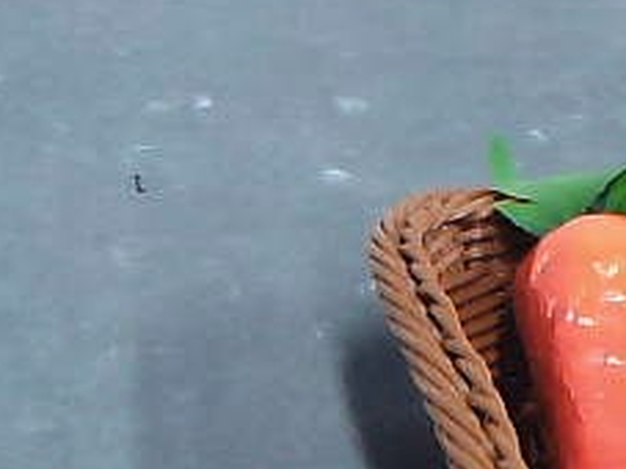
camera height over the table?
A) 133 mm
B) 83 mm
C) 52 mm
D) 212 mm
D

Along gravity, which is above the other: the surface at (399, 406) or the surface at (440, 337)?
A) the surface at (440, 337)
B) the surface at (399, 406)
A

